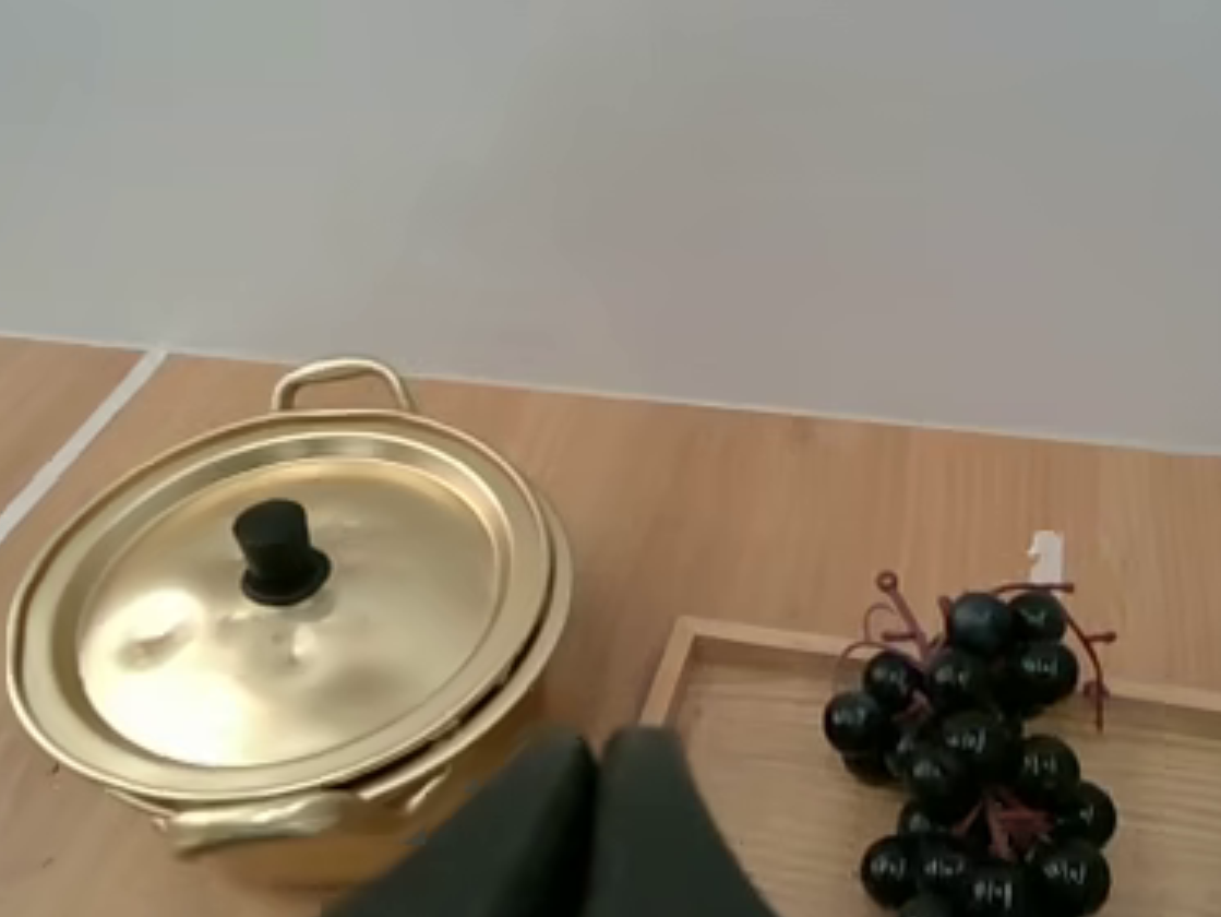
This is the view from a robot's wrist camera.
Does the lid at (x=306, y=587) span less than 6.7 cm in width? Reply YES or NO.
NO

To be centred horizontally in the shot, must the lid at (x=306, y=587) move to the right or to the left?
right

